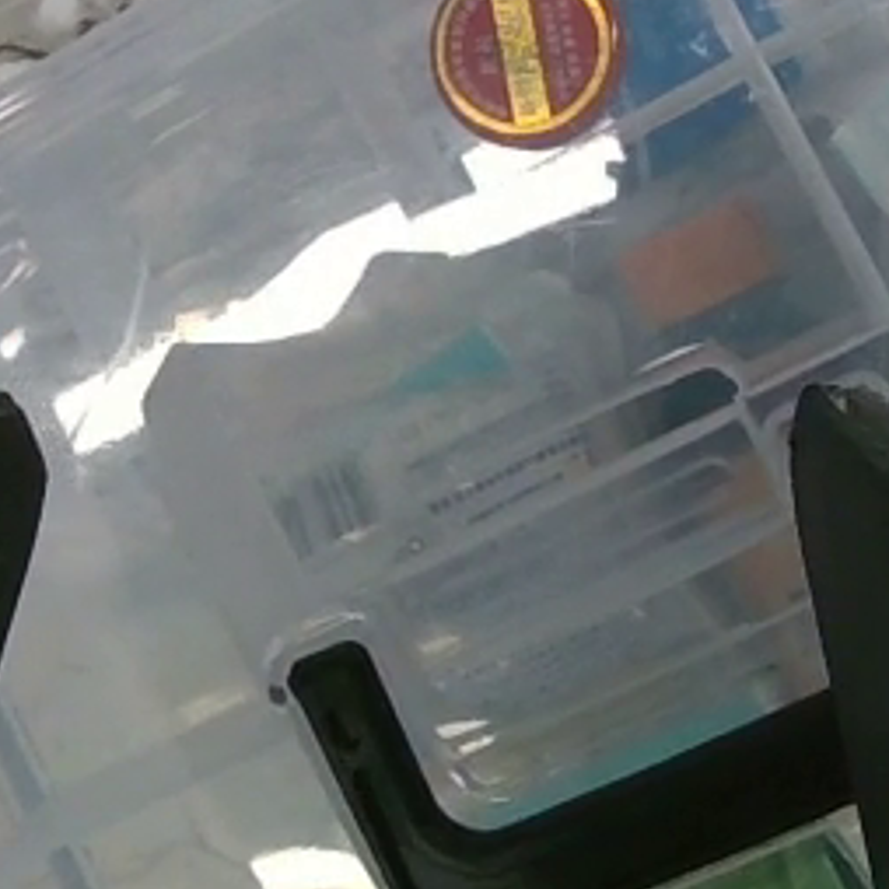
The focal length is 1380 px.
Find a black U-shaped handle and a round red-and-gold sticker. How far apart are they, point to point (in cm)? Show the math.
Black U-shaped handle: pixel (477, 887), depth ≈ 16.3 cm
Round red-and-gold sticker: pixel (523, 29), depth ≈ 16.5 cm
Gap in the image plane ≈ 10.3 cm
Depth gap = 16.5 − 16.3 = 0.2 cm
Straight-line distance = √(gap in the image plane² + depth gap²) = √(10.3² + 0.2²) = 10.3 cm
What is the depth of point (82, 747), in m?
0.17
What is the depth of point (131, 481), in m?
0.17
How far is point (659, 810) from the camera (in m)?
0.16
